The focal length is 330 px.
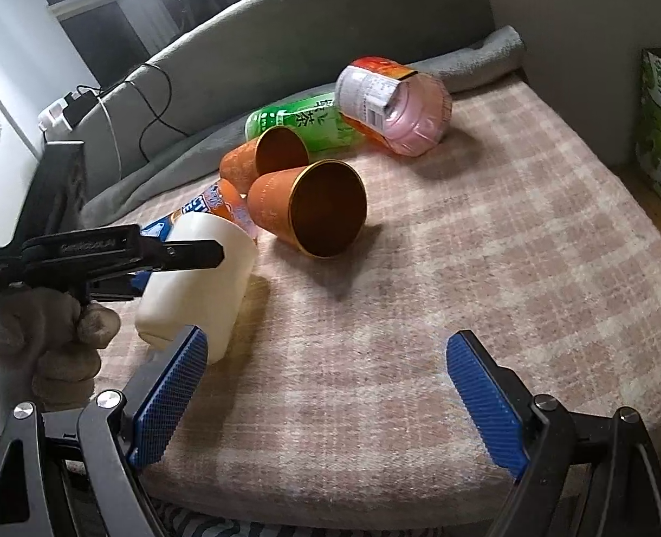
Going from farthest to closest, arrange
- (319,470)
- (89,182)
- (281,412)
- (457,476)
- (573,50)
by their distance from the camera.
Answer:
(89,182), (573,50), (281,412), (319,470), (457,476)

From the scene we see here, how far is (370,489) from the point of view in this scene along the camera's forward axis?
0.144 m

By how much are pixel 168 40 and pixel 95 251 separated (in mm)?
1234

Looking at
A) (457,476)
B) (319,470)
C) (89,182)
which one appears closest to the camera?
(457,476)

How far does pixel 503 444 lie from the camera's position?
6.9 cm

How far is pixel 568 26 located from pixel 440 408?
0.497 meters

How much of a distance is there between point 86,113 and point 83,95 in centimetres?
3.8

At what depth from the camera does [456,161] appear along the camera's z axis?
0.873 ft

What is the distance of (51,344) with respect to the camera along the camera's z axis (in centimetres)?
14.1

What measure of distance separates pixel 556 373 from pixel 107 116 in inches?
25.71

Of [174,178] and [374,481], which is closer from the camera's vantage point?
[374,481]

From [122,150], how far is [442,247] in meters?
0.556

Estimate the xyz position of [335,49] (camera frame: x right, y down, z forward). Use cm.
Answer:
(0.8, -27.8, 35.9)

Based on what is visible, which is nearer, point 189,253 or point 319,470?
point 319,470

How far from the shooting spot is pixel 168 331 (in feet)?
0.645

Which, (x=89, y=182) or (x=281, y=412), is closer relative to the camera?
(x=281, y=412)

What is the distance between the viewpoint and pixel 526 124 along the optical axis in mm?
254

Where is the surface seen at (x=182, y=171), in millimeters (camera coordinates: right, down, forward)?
(-227, -145, 460)

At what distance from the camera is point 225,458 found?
183 millimetres

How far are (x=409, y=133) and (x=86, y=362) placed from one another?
11.81 inches

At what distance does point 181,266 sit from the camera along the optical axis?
0.190 m

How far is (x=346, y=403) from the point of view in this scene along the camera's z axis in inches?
7.08

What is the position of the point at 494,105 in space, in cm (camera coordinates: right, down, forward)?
(17.5, -16.8, 29.1)
